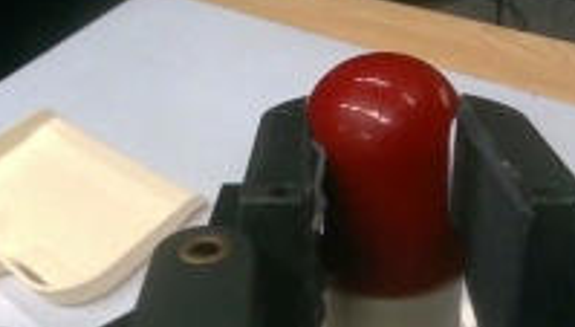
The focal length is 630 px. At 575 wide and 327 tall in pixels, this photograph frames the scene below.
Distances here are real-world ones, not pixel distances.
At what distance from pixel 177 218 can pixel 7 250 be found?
109 millimetres

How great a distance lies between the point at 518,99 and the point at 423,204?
0.349 metres

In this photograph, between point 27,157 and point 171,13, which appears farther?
point 171,13

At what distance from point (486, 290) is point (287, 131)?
36mm

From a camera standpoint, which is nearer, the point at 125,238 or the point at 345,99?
the point at 345,99

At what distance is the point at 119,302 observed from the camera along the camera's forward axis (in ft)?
1.156

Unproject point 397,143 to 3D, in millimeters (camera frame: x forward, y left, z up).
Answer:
(91, -16, 3)

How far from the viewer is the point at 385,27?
21.27 inches

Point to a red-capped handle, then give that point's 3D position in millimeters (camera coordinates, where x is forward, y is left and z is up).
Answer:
(382, 169), at (91, -14, -1)

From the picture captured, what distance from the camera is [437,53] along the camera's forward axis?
19.67 inches

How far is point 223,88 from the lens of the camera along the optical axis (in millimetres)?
482

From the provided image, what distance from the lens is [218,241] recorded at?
7.3 cm

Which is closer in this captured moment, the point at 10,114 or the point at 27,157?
the point at 27,157

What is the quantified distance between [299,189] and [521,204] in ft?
0.086

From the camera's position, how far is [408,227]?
94 mm

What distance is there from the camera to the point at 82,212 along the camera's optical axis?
40.6cm

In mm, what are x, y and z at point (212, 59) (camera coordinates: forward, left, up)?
(514, 61, 86)

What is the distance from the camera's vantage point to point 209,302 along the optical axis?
0.210ft
